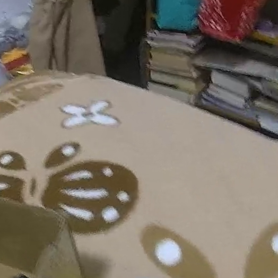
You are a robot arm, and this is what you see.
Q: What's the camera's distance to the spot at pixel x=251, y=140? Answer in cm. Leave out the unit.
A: 46.2
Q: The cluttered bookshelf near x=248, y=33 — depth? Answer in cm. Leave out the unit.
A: 97.5
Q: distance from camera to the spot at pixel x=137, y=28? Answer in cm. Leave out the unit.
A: 128.7
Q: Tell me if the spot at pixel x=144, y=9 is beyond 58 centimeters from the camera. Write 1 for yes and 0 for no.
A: 1
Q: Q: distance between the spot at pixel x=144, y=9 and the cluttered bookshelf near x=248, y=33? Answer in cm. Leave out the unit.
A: 44.0
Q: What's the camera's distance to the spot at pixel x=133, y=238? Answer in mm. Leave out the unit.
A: 315
